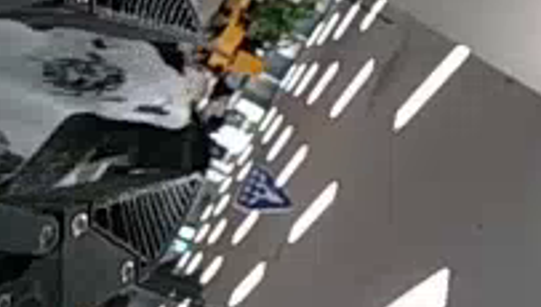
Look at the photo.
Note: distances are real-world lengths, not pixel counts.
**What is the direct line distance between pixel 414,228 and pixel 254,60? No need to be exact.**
6.5 meters

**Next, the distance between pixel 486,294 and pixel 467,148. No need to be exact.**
Around 1.3 meters.

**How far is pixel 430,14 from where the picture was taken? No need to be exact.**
About 2.5 meters.

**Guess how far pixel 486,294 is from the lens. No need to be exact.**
Close to 2.9 meters.

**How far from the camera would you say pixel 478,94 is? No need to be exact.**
Looks like 4.1 meters.

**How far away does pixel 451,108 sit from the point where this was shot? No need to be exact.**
It's 4.4 meters away.

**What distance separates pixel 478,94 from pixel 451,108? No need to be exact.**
It comes to 0.4 meters.

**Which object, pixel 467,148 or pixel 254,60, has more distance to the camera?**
Pixel 254,60 is the farther one.

